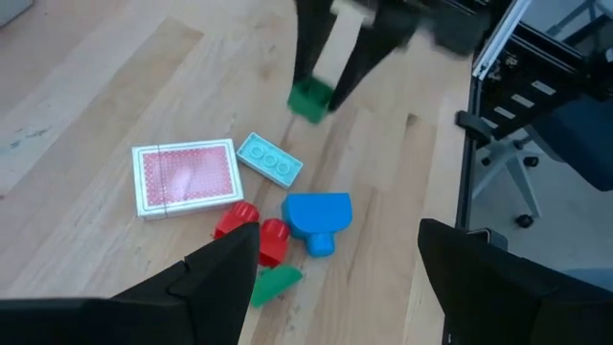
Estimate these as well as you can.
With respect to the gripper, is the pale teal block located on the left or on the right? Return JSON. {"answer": "left"}
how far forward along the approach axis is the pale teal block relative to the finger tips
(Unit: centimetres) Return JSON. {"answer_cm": 21.3}
